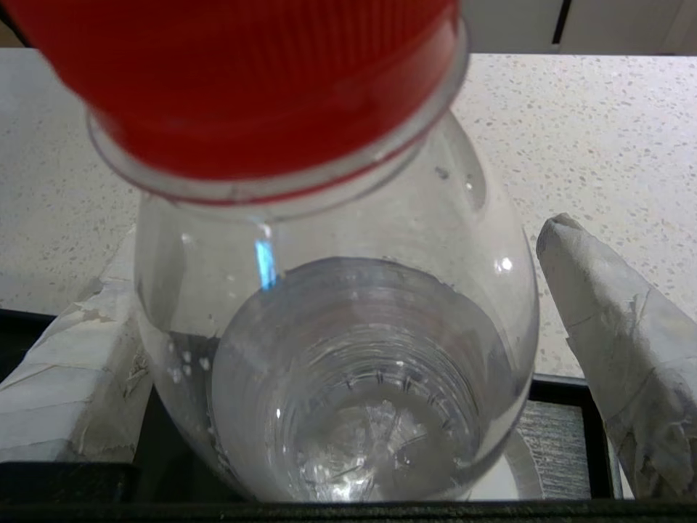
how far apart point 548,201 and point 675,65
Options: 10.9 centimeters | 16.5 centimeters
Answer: 16.5 centimeters
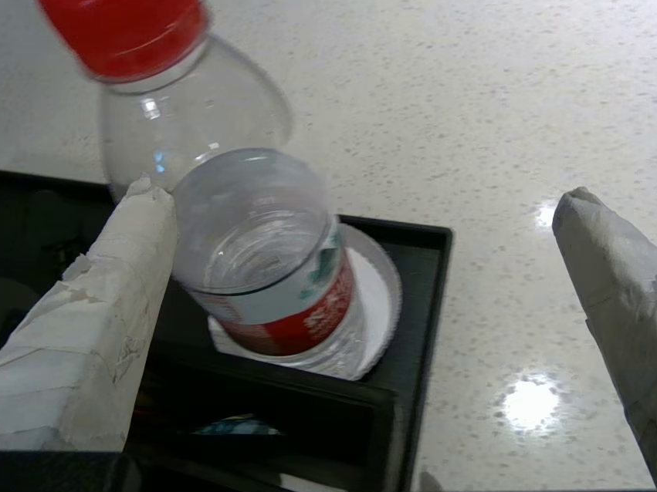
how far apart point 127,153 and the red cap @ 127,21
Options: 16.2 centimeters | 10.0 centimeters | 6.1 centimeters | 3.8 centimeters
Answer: 3.8 centimeters
